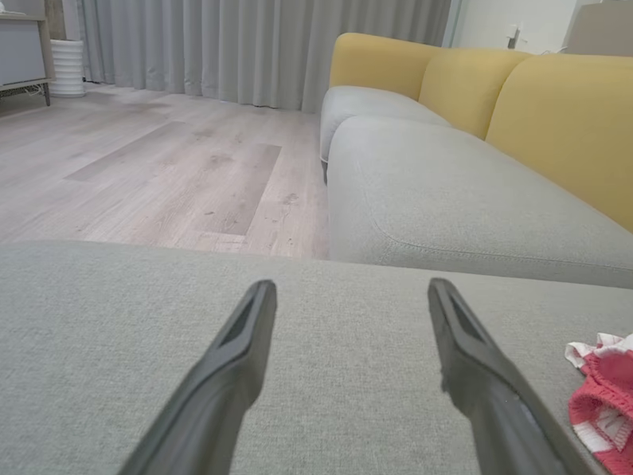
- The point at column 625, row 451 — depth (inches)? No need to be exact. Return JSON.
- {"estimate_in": 8}
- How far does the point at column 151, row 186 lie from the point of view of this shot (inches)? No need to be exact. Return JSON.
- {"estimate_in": 60}
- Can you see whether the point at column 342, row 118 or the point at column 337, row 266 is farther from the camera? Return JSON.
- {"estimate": "point at column 342, row 118"}
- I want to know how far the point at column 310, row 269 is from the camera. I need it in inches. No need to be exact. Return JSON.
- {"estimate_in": 16}
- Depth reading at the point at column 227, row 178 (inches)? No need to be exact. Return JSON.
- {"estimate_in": 68}
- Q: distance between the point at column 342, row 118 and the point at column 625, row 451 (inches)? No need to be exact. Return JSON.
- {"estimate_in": 61}
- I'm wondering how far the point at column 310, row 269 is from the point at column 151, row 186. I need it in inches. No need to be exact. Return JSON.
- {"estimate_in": 52}
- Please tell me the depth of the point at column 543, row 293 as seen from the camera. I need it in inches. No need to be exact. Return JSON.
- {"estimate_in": 15}
